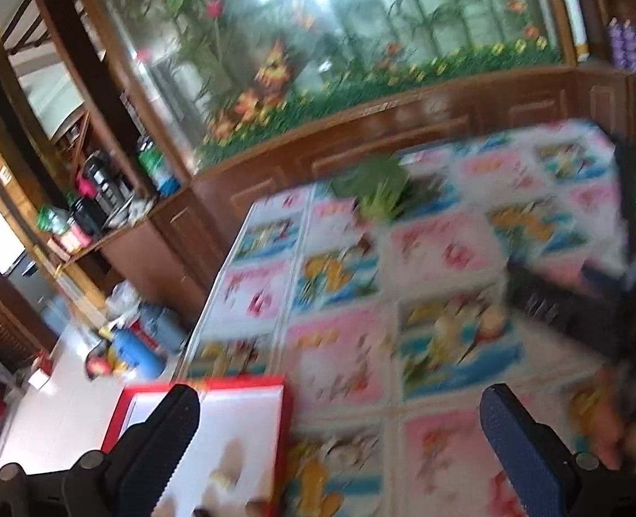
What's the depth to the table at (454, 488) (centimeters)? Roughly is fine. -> It's roughly 21 centimeters from the lens.
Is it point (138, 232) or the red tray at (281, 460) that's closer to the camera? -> It's the red tray at (281, 460).
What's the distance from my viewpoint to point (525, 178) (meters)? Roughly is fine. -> Point (525, 178) sits about 0.49 meters away.
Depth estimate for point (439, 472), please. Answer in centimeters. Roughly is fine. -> It's roughly 23 centimeters from the lens.
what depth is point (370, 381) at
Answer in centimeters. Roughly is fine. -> The camera is 33 centimeters from point (370, 381).
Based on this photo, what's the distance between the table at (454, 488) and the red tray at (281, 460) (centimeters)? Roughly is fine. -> Approximately 16 centimeters.
